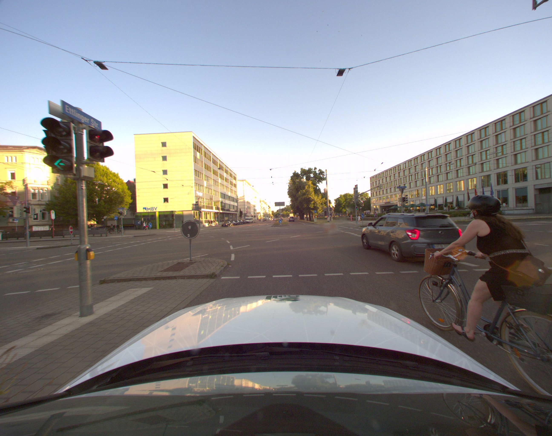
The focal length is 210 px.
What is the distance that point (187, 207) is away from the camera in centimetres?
4880

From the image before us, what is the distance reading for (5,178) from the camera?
38.9 m

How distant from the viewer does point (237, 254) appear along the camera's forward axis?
8.92 metres

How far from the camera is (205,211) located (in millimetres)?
57914

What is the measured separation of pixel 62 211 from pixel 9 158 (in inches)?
579

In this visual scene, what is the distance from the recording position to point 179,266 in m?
6.59

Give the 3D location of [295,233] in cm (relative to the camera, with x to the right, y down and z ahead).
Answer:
(141, 148, 1856)

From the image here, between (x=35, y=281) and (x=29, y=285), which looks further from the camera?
(x=35, y=281)

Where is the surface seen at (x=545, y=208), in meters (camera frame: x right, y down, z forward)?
(55.65, -1.67, 43.28)

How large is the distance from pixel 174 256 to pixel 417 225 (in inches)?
375

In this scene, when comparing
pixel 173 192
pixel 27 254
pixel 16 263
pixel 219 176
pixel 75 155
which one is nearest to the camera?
pixel 75 155

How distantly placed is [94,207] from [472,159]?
93596 millimetres

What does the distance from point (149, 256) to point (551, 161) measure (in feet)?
223

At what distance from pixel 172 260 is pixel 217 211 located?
61.8 meters

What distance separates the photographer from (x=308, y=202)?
55.4 metres

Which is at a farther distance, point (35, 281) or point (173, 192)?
point (173, 192)

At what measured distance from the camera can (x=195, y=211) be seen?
51.4 metres

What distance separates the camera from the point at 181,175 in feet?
160

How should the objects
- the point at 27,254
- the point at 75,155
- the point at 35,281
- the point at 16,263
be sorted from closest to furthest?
1. the point at 75,155
2. the point at 35,281
3. the point at 16,263
4. the point at 27,254

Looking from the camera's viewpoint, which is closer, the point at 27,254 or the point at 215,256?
the point at 215,256

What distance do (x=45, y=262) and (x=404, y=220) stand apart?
624 inches

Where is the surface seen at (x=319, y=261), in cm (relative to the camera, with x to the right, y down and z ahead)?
(138, 154, 725)

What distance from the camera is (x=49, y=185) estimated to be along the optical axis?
135 feet
